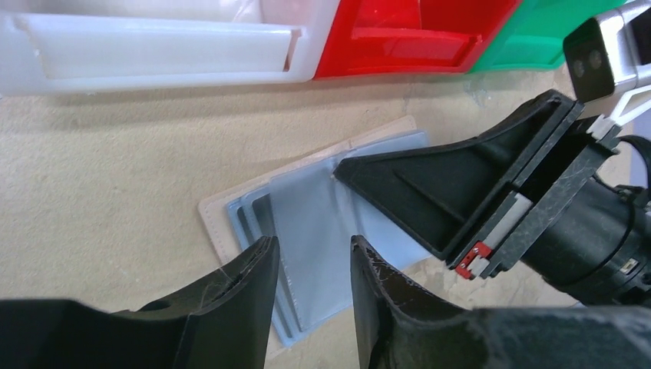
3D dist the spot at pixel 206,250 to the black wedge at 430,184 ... 12.7 cm
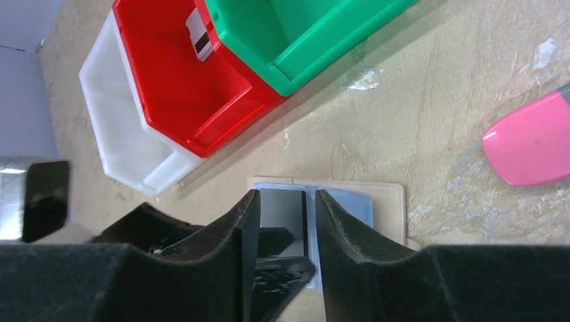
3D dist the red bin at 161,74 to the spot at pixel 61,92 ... 52.6 cm
